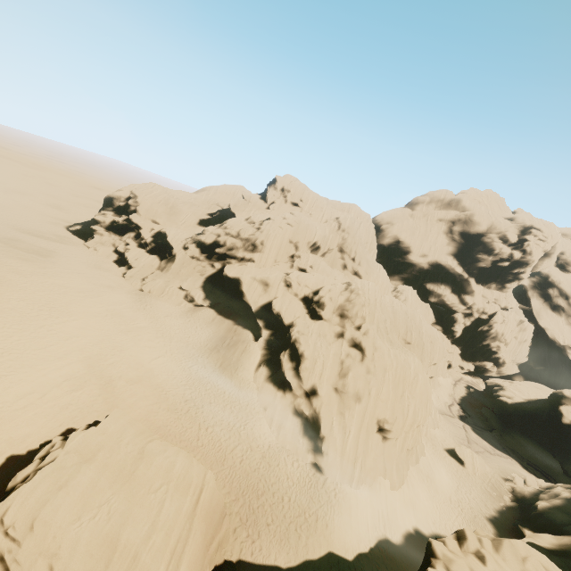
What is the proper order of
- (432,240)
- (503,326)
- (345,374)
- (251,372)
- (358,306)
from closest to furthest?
(345,374) < (251,372) < (358,306) < (503,326) < (432,240)

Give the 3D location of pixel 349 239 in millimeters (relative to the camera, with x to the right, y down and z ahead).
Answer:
(12415, -8942, 55562)

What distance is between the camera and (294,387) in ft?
94.1

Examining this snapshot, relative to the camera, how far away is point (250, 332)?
38094mm

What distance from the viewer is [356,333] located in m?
32.6

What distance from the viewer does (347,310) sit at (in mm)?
35719

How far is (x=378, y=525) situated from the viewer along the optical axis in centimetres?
2188

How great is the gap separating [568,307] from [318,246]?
227 ft

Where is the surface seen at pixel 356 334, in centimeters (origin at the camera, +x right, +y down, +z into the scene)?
(807, 553, 3247)

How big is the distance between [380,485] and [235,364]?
1764cm

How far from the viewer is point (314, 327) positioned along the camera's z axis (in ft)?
112

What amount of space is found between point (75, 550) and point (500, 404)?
5824 centimetres

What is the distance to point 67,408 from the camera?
18.5 meters

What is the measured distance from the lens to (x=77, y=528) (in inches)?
418

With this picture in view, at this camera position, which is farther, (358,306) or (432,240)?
(432,240)

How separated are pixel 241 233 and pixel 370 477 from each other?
126 feet

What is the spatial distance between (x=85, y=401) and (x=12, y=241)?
1522 inches

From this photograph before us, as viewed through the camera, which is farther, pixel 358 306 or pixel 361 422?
pixel 358 306

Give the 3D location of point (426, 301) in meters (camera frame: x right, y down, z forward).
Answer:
(35.48, 3.92, 71.62)

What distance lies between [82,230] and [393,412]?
70.7 meters

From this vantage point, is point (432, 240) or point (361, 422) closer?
point (361, 422)

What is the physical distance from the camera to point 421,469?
30.8 meters

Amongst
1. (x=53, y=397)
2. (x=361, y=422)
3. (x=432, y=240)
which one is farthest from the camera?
(x=432, y=240)
